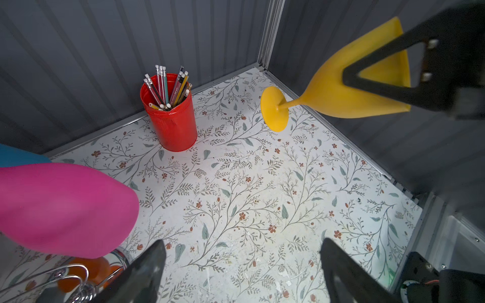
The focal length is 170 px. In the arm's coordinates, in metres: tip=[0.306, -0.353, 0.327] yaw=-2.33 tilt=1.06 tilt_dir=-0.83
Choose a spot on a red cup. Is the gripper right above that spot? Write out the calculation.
Red cup: at (173, 125)
Going straight down, the gripper lands at: (223, 268)
Offset right in the image ≈ -0.128 m
Offset up in the image ≈ 0.250 m
Image right, in the arm's axes = (cos(yaw), sin(yaw)) = (cos(-2.33), sin(-2.33)) = (-0.688, -0.725)
Image up, in the arm's axes = (-sin(yaw), cos(yaw)) = (0.725, -0.688)
Move = offset right × image right + offset up × image up = -0.128 × (-0.688, -0.725) + 0.250 × (0.725, -0.688) = (0.269, -0.079) m
Goal = tip + move = (0.306, -0.353) + (0.269, -0.079) = (0.575, -0.432) m
Distance to move = √(0.269² + (-0.079)²) = 0.280 m
Lined up (within 0.02 m)? 0.280 ≥ 0.02, so no
